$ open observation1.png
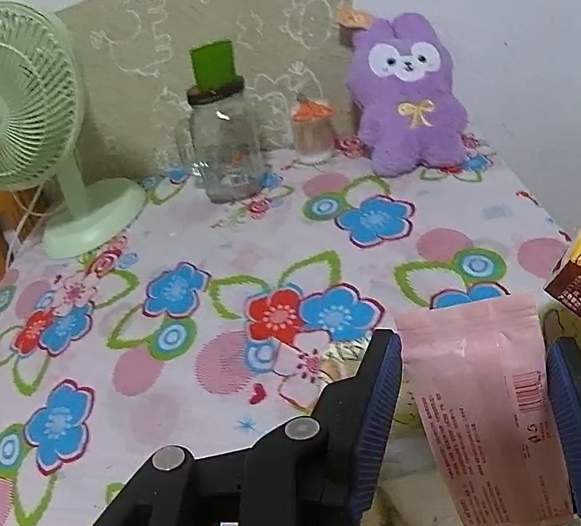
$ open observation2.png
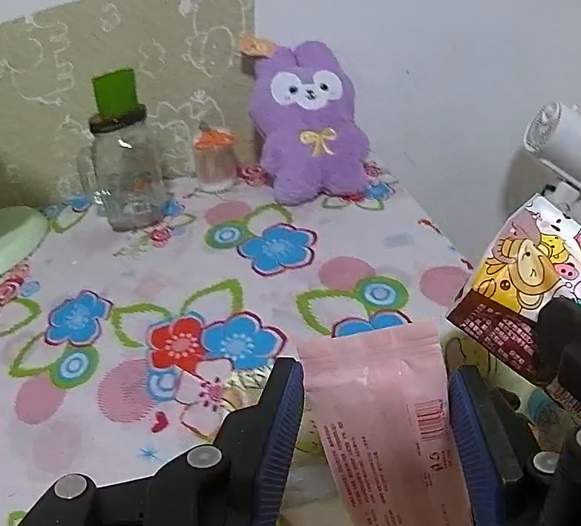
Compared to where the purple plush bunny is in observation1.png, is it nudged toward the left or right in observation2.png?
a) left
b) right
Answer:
a)
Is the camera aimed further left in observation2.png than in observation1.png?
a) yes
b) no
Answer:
b)
